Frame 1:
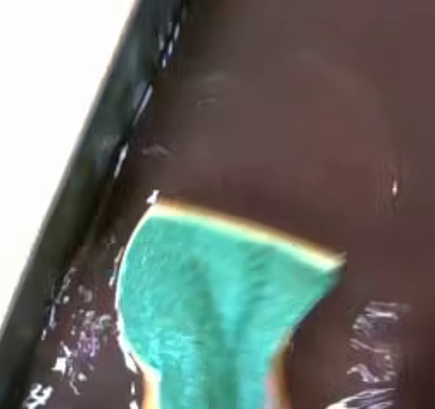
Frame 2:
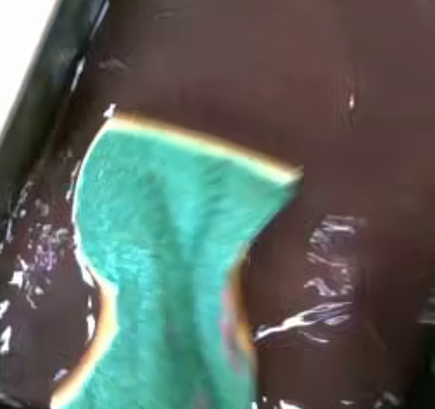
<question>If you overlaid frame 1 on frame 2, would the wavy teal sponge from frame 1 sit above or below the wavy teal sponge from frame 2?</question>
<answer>below</answer>
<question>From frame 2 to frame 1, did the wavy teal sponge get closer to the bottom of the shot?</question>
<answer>yes</answer>
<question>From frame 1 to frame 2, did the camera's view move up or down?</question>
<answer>down</answer>
